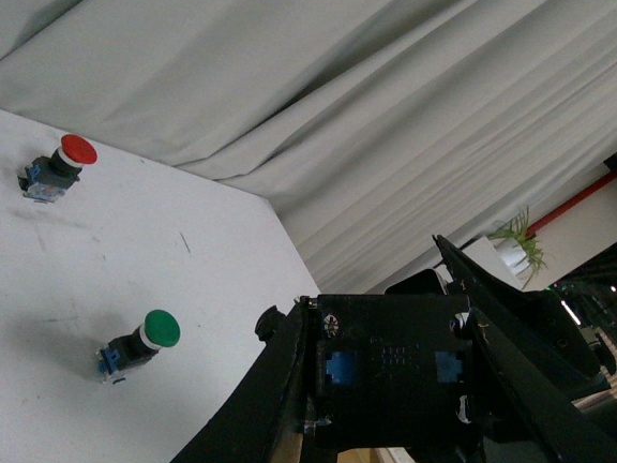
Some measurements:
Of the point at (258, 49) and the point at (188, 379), the point at (188, 379) is lower.
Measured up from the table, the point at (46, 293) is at 0.000 meters.
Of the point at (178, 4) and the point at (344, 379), the point at (178, 4) is lower.
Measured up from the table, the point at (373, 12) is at 0.418 meters.
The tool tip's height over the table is 0.317 meters.
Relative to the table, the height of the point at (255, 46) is 0.262 meters.
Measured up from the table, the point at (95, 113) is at 0.052 meters.
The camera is 0.343 meters above the table.
